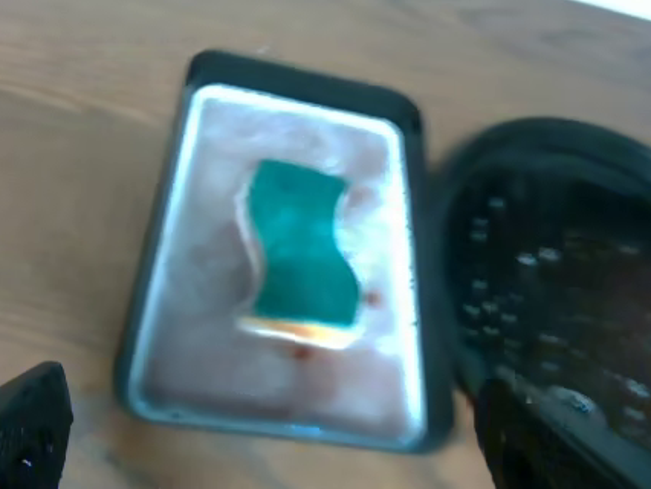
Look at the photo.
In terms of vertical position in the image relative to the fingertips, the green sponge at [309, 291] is further up.
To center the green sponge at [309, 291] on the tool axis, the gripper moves 21 mm right and 100 mm down.
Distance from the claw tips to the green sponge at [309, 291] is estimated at 205 mm.
